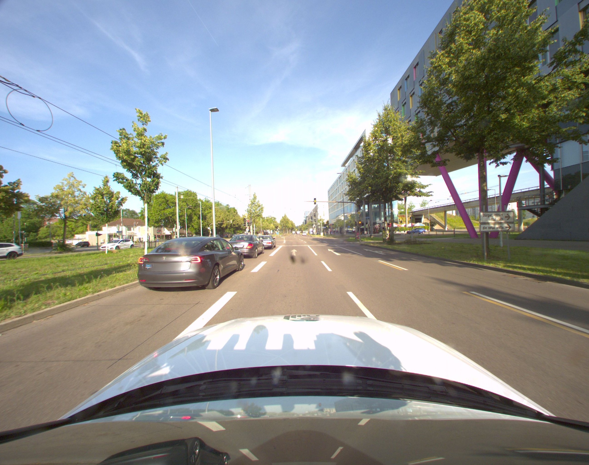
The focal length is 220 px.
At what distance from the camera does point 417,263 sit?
10.4 metres

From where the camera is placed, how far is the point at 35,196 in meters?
29.3

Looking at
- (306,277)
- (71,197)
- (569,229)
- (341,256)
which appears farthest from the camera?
(71,197)

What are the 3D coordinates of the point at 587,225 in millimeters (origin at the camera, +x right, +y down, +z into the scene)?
(19652, -389, 14993)

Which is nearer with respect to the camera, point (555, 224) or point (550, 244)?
point (550, 244)

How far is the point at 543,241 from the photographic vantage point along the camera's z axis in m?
16.9

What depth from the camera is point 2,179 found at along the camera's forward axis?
21207 mm

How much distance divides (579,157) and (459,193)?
1049cm

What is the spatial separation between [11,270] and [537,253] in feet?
85.8

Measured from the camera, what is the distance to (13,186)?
23.2m

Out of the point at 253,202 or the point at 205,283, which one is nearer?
the point at 205,283

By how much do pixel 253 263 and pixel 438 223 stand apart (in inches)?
2787

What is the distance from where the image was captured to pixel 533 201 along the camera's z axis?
76.0 ft

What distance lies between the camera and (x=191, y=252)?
5463mm

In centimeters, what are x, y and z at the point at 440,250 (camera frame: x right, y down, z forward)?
(952, 126, 1475)

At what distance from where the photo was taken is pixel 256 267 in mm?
9664

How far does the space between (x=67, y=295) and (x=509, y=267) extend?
13432 mm

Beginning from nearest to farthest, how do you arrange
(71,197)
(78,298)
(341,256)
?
(78,298) < (341,256) < (71,197)

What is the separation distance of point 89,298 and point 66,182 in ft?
126

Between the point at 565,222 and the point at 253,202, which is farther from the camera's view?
the point at 253,202

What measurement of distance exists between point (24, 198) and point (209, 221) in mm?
53174

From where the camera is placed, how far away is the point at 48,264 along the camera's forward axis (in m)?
12.5

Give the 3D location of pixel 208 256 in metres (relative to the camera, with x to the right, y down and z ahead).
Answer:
(-2.38, 0.67, 5.84)
